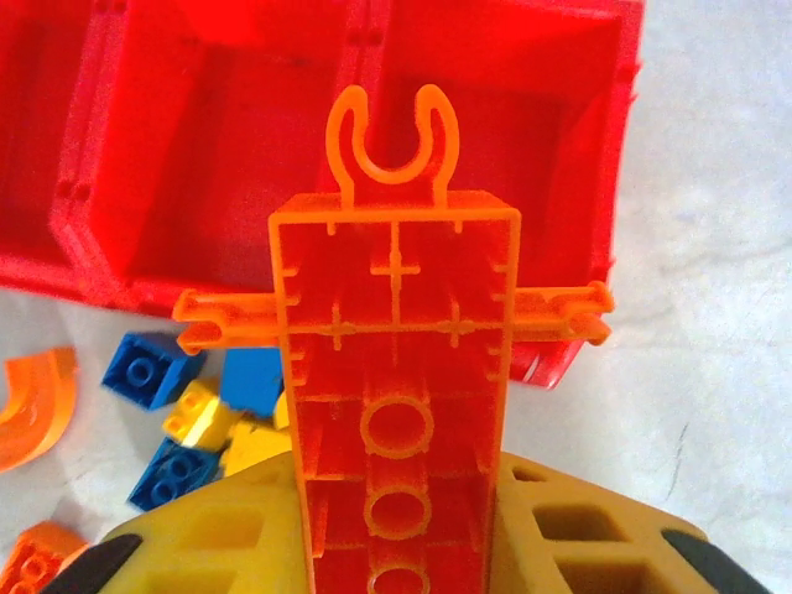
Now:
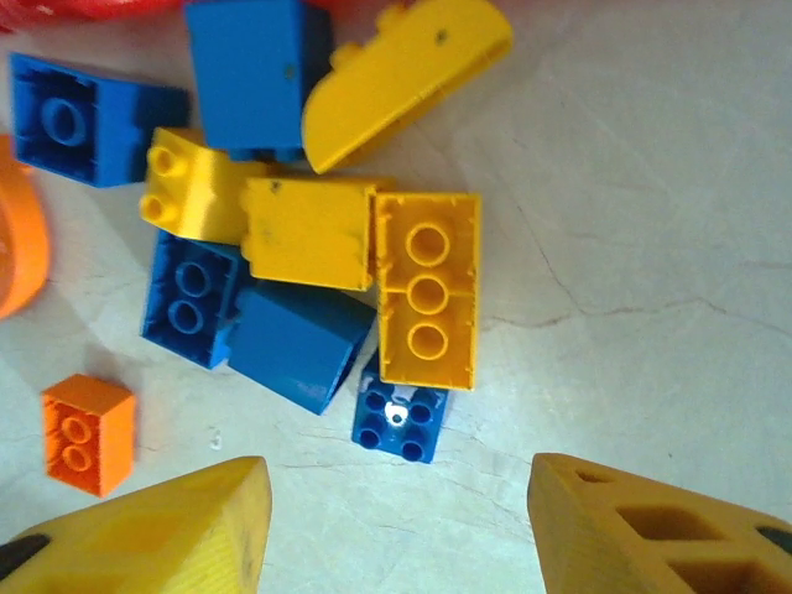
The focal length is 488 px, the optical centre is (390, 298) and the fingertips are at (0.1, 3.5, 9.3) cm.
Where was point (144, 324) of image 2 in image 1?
[133, 491]
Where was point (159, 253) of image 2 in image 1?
[161, 448]
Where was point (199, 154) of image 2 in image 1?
[211, 401]
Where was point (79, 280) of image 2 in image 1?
[79, 449]
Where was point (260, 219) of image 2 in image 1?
[238, 444]
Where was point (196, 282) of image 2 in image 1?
[179, 471]
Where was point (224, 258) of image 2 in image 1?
[205, 460]
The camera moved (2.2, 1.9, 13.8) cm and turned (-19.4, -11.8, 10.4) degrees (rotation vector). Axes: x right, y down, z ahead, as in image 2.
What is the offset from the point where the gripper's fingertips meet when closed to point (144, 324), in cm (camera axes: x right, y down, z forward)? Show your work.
Same point in image 1: (133, 491)
Lens distortion: small
Corrected for the turn = (133, 491) rotated by (19.4, 11.8, -10.4) degrees = (283, 338)
Disparity in x = 283 - 144 = 139 px
Pixels from centre = 283 - 390 = -107 px
Depth = (focal length * move right - pixels from centre * move ahead) / disparity = (488 * 2.2 - (-107) * 13.8) / 139 = (1073.6 - (-1476.6)) / 139 = 2550.2 / 139 = 18.3 cm
Right of the camera = (x - centre x) * depth / focal length = (144 - 390) * 18.3 / 488 = -9.2 cm
Down from the camera = (y - centre y) * depth / focal length = (324 - 298) * 18.3 / 488 = 1.0 cm
Offset = (right, down, depth) - fingertips = (-9.2, 1.0, 18.3) - (0.1, 3.5, 9.3) = (-9.3, -2.5, 9.0) cm
Between the fingers? no
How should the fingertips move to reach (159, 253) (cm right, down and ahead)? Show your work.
Same point in image 1: (161, 448)
Lens distortion: small
Corrected for the turn = (161, 448) rotated by (19.4, 11.8, -10.4) degrees = (295, 300)
Disparity in x = 295 - 159 = 136 px
Pixels from centre = 295 - 390 = -95 px
Depth = (focal length * move right - pixels from centre * move ahead) / disparity = (488 * 2.2 - (-95) * 13.8) / 136 = (1073.6 - (-1311)) / 136 = 2384.6 / 136 = 17.5 cm
Right of the camera = (x - centre x) * depth / focal length = (159 - 390) * 17.5 / 488 = -8.3 cm
Down from the camera = (y - centre y) * depth / focal length = (253 - 298) * 17.5 / 488 = -1.6 cm
Offset = (right, down, depth) - fingertips = (-8.3, -1.6, 17.5) - (0.1, 3.5, 9.3) = (-8.4, -5.1, 8.2) cm
Between the fingers? no
